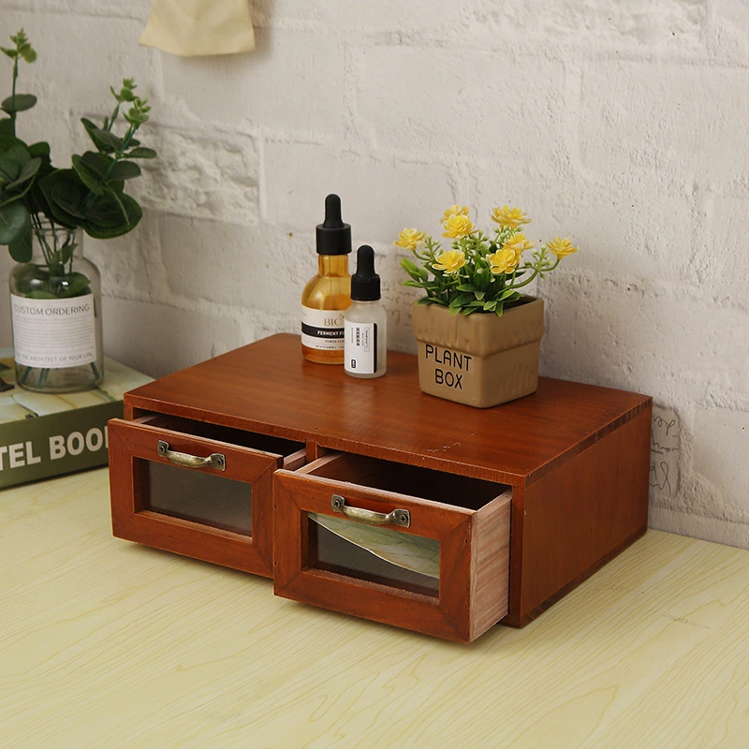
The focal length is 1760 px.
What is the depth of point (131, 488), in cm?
106.3
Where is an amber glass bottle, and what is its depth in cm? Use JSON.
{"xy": [328, 290], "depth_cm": 114.0}
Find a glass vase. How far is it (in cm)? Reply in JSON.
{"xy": [56, 314], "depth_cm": 119.2}
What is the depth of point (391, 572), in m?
0.976
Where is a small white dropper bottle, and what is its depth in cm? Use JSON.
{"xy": [365, 322], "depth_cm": 110.0}
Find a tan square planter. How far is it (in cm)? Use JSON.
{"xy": [478, 353], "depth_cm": 104.1}
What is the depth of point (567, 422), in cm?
103.4
